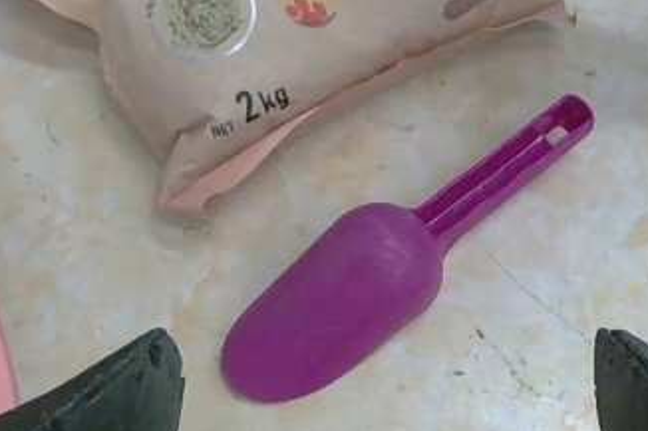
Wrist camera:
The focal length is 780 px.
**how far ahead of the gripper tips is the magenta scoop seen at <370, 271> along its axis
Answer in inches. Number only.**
5.4

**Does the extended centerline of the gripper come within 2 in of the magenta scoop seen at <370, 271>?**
no

